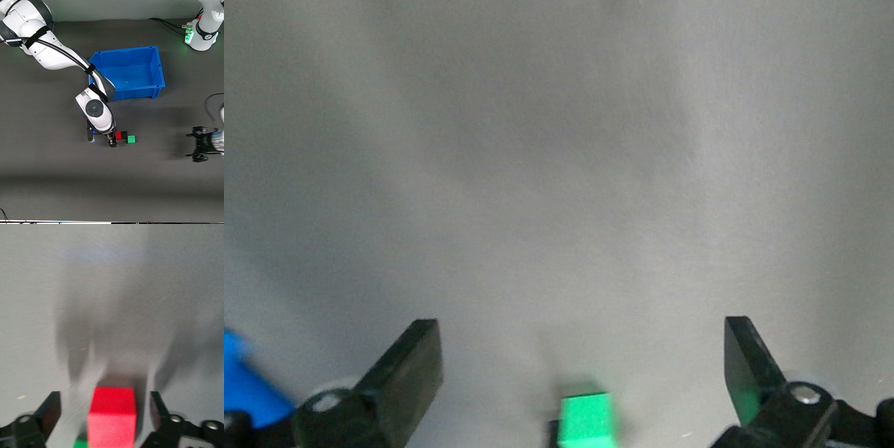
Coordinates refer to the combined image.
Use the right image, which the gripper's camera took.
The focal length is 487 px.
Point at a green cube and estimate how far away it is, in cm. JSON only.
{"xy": [586, 424], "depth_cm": 37.0}
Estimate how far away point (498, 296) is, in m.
0.321
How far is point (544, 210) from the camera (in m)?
0.280
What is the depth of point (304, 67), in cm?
23.0
